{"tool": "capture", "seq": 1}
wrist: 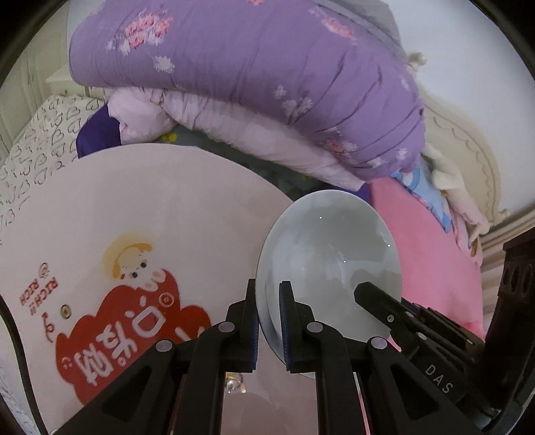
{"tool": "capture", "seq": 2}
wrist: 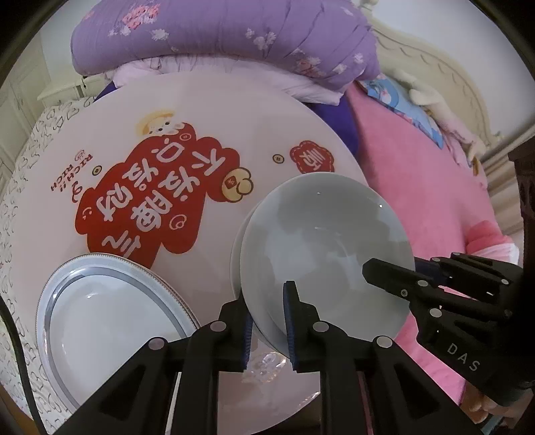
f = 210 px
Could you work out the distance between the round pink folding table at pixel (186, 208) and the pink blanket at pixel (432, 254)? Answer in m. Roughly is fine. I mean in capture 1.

1.04 metres

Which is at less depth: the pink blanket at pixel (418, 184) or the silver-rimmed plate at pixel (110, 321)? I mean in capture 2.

the silver-rimmed plate

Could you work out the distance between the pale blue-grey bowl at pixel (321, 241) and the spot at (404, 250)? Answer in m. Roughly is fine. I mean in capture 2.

0.08 metres

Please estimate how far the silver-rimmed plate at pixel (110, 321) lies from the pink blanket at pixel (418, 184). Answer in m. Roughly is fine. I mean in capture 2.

0.97 metres

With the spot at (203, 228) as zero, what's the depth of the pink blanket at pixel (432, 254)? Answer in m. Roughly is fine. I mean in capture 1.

0.50 metres

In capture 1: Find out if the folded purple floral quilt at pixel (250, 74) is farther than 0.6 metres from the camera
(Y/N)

N

